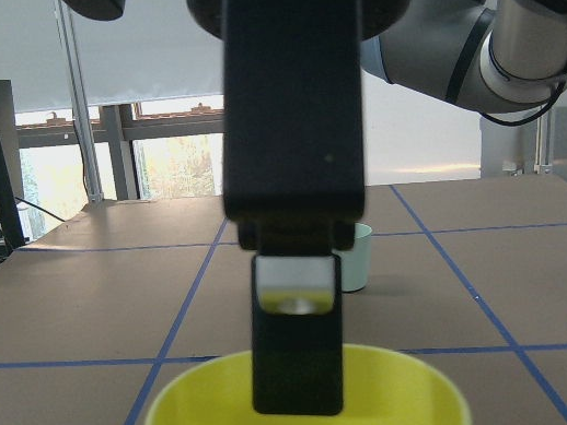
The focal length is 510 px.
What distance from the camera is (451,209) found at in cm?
109.7

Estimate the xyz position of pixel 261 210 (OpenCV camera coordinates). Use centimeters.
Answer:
(-0.5, 0.0, 10.8)

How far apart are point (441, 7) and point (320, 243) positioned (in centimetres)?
36.1

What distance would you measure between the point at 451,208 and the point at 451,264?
32.5 cm

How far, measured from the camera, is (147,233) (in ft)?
3.513

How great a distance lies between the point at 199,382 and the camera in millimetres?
212

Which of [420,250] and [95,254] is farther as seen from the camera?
[95,254]

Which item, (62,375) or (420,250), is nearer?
(62,375)

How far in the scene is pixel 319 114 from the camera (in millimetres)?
108

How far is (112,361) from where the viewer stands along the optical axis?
0.594 meters

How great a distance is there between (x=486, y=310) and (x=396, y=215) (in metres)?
0.433

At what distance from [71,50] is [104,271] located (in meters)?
0.671

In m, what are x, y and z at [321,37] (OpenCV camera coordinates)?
(0.008, -0.037, 0.108)

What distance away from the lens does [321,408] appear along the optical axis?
141mm

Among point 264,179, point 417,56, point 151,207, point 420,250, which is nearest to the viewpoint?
point 264,179

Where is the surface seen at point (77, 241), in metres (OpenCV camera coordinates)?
(-0.428, 0.061, 1.042)

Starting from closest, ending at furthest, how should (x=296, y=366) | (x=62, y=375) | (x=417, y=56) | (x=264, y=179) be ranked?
(x=264, y=179), (x=296, y=366), (x=417, y=56), (x=62, y=375)

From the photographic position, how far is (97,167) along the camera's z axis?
4.409ft

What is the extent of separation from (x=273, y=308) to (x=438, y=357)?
487mm

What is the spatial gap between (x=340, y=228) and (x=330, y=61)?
0.039 meters

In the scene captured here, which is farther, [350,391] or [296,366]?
[350,391]

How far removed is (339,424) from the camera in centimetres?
22.2

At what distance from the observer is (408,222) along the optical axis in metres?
1.026
